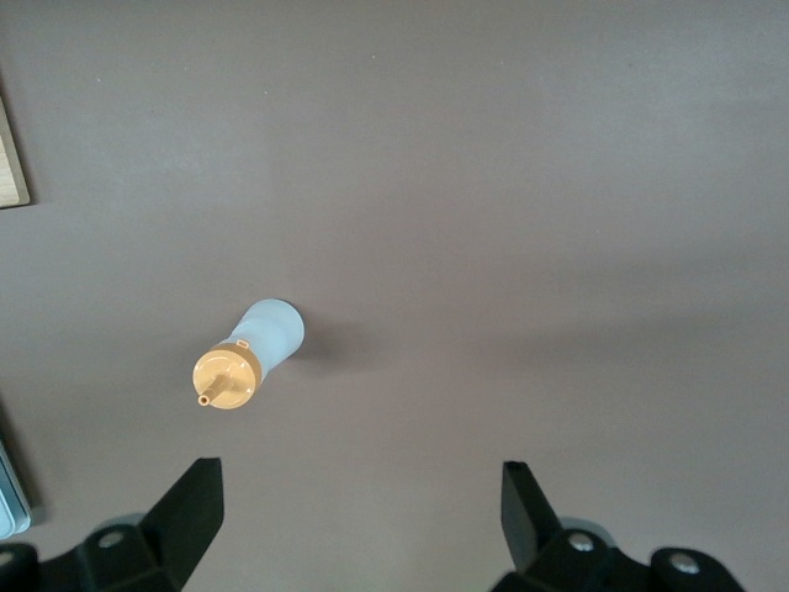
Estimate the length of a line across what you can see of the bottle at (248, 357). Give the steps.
Actual span ~ 4.8 cm
Edges: (228, 337), (265, 374)
Span in the image = sqrt((265 - 228)**2 + (374 - 337)**2) = 52 px
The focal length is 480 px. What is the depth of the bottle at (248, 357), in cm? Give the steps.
Depth = focal length * actual span / span in the image = 480 * 4.8 / 52 = 44.3 cm
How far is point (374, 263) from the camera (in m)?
0.534
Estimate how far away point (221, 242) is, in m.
0.532
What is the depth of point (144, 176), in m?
0.518
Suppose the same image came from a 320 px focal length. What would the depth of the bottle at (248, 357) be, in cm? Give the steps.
Depth = focal length * actual span / span in the image = 320 * 4.8 / 52 = 29.5 cm
